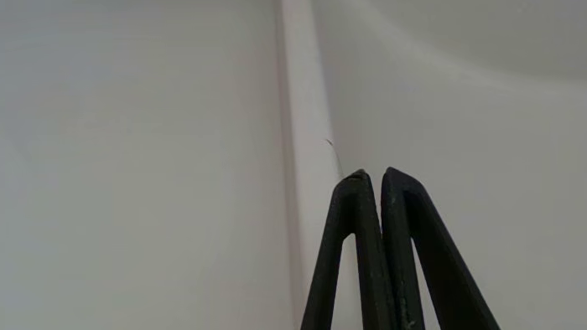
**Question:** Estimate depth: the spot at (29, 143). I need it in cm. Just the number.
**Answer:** 30.5

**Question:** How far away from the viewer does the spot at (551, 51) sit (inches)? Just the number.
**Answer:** 15.5

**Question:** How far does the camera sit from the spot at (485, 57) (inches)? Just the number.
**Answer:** 15.6

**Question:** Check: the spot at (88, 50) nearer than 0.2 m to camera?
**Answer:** no

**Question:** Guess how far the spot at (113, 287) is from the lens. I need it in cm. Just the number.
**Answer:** 23.3

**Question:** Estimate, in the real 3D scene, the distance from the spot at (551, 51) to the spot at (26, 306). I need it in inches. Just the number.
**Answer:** 14.6

